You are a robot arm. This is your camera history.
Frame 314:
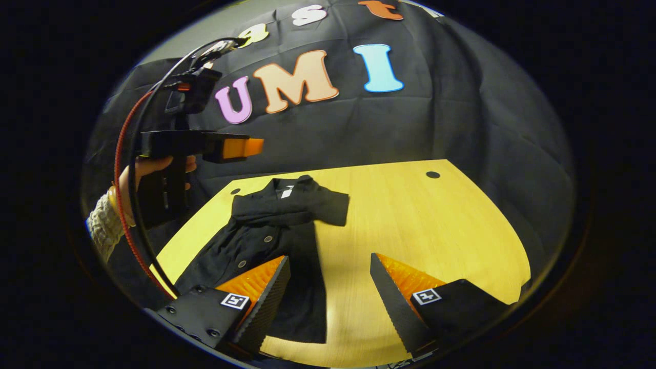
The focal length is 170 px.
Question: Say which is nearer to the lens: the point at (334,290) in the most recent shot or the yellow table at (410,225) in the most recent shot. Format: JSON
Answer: {"result": "point at (334,290) in the most recent shot"}

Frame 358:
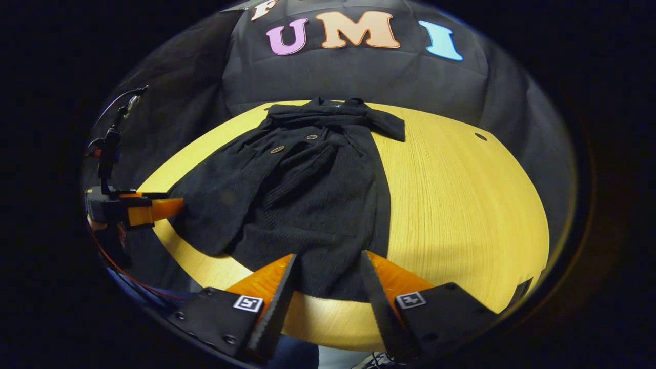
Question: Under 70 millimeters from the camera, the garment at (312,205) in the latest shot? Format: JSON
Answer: {"result": false}

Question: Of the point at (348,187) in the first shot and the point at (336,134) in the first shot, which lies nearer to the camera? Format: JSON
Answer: {"result": "point at (348,187) in the first shot"}

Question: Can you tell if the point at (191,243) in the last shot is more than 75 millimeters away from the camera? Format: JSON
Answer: {"result": true}

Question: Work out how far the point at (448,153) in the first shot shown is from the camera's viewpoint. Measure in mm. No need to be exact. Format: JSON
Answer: {"result_mm": 599}

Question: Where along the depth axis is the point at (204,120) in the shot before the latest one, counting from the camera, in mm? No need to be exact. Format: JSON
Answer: {"result_mm": 762}

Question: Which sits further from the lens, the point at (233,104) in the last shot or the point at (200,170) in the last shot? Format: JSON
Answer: {"result": "point at (233,104) in the last shot"}

